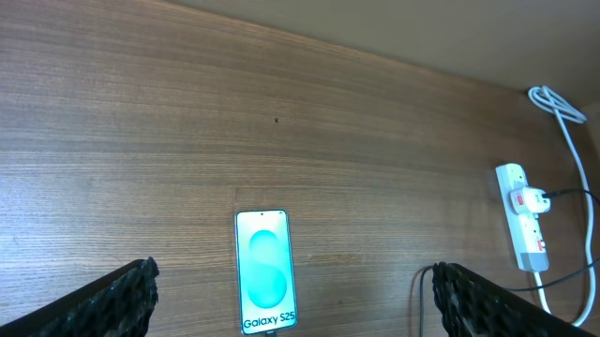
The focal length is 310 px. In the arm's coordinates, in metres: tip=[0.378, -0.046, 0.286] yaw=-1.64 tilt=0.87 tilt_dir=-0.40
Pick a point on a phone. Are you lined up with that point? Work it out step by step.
Phone: at (265, 268)
Where the gripper would land, going straight down: (208, 279)
Error right in the picture ≈ 0.067 m
Error up in the picture ≈ 0.014 m
Picture right, in the arm's axes = (cos(yaw), sin(yaw)) = (cos(-1.64), sin(-1.64)) = (-0.069, -0.998)
Picture up, in the arm's axes = (-sin(yaw), cos(yaw)) = (0.998, -0.069)
Move = error right · picture right + error up · picture up = 0.067 · (-0.069, -0.998) + 0.014 · (0.998, -0.069) = (0.009, -0.068) m
Goal = tip + move = (0.378, -0.046) + (0.009, -0.068) = (0.387, -0.114) m
Length of the move = √(0.009² + (-0.068)²) = 0.069 m
Lined up (within 0.02 m)? 0.069 ≥ 0.02, so no
